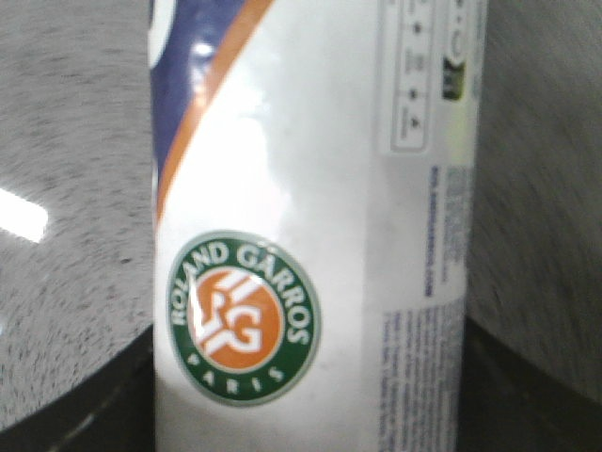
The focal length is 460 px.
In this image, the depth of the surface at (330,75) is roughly 6 centimetres.
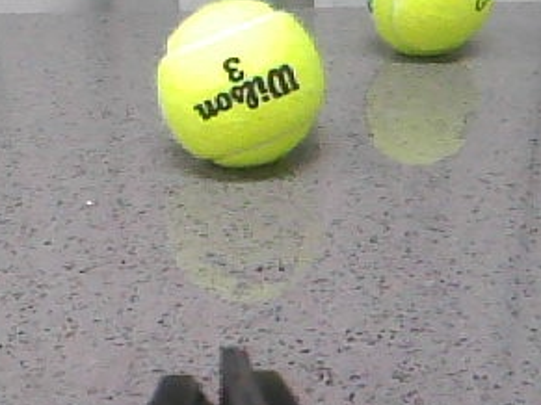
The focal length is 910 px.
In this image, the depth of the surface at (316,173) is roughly 39 centimetres.
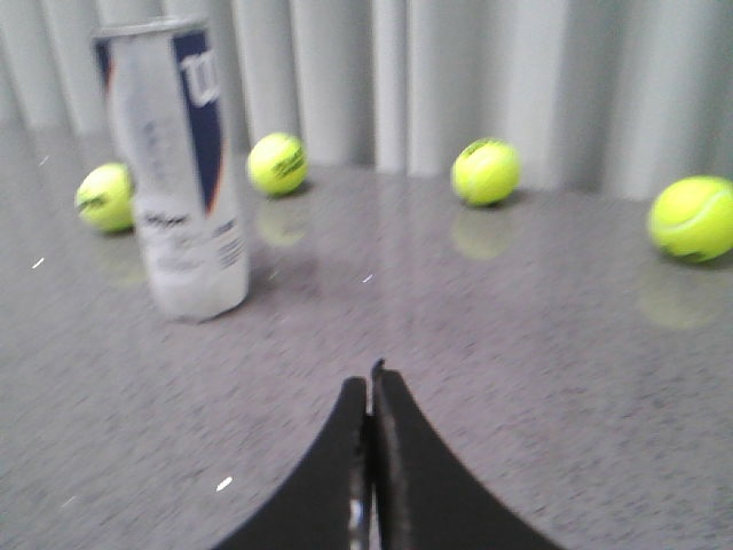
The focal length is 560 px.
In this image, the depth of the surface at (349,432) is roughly 9 centimetres.
